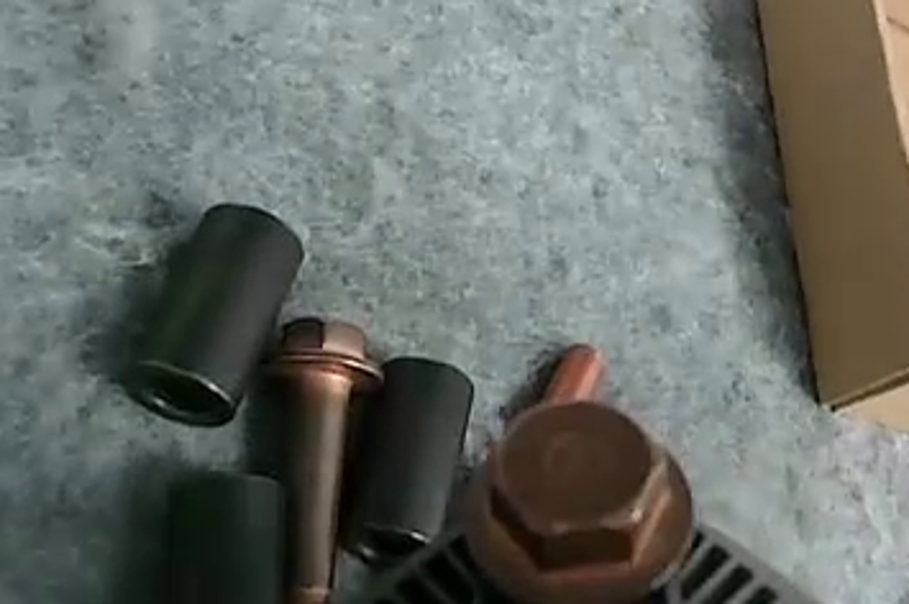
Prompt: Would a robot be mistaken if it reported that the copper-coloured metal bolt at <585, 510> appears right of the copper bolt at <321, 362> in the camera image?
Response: no

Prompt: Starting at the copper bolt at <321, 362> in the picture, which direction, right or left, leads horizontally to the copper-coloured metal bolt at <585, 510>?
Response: right

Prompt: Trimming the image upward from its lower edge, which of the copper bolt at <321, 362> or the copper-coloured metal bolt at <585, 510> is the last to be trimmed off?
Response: the copper bolt

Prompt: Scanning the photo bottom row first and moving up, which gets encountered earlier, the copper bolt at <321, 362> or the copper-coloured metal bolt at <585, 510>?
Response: the copper-coloured metal bolt

